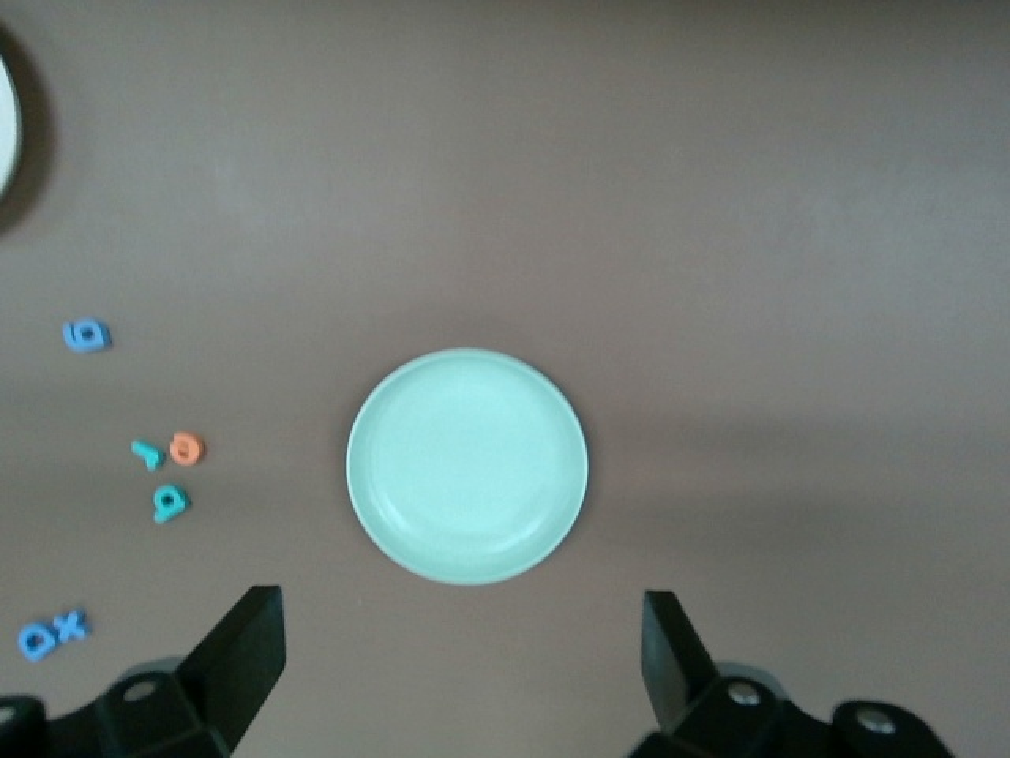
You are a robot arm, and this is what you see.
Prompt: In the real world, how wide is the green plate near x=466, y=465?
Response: Close to 20.0 cm.

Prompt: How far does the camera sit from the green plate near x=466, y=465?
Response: I'd estimate 52.3 cm.

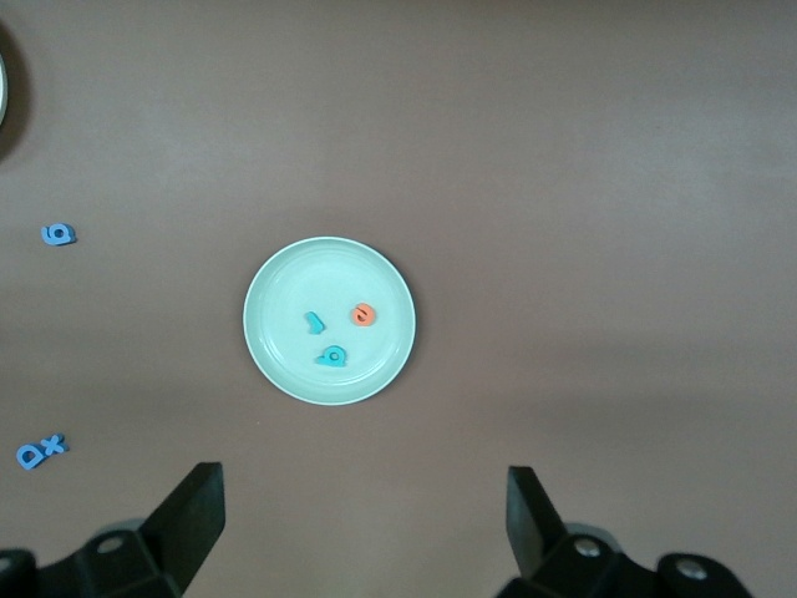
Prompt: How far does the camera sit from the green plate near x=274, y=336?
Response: I'd estimate 57.9 cm.

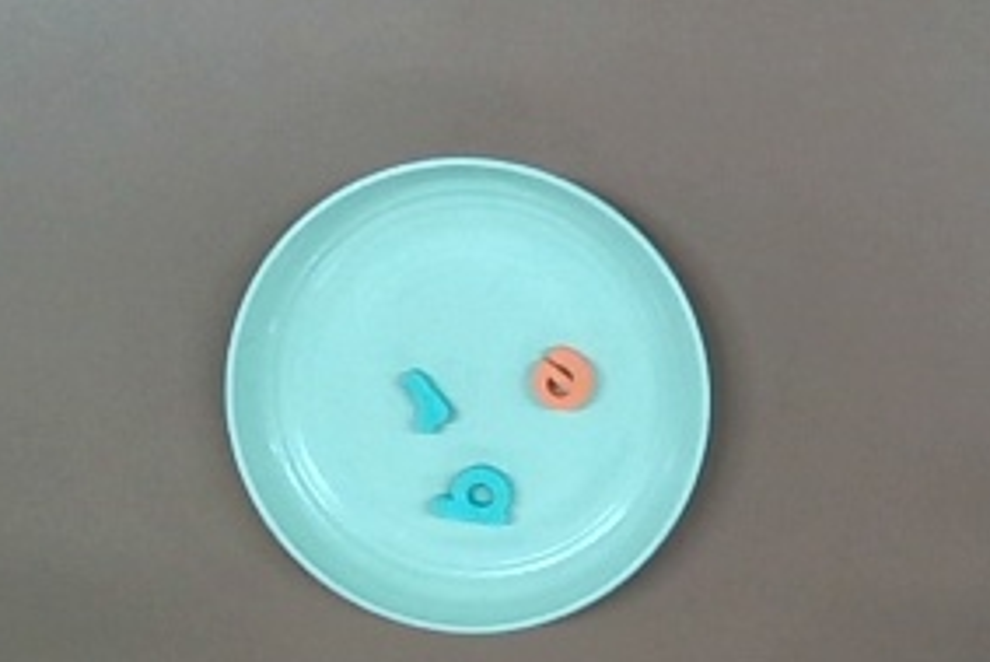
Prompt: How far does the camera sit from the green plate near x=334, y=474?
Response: I'd estimate 58.1 cm.

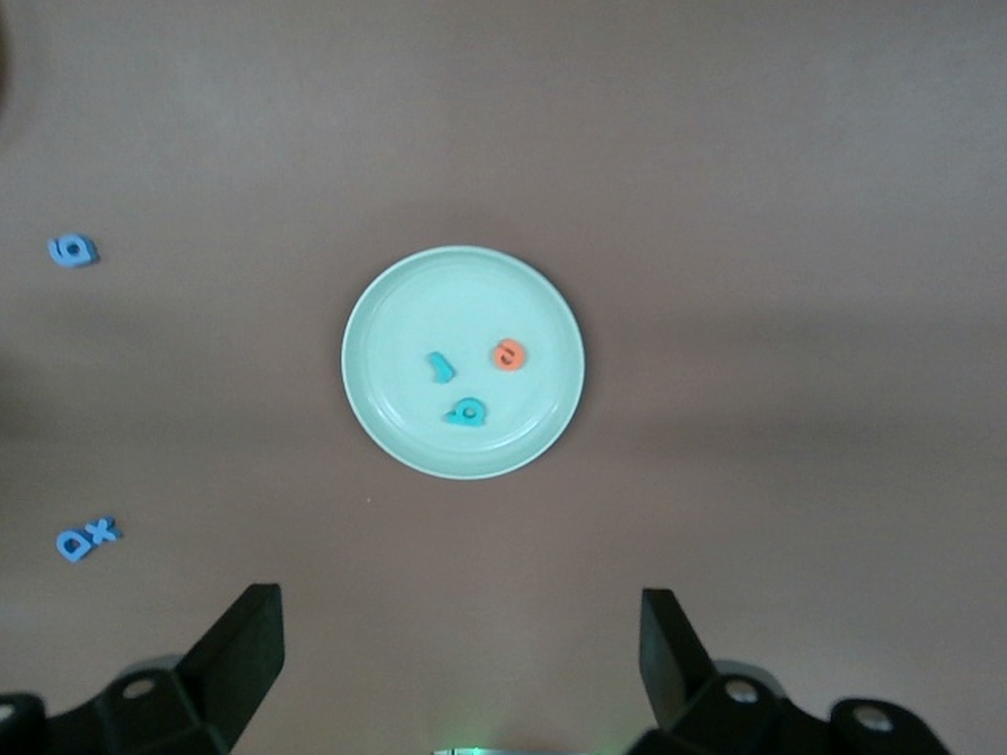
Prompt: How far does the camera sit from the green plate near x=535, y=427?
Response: I'd estimate 52.7 cm.

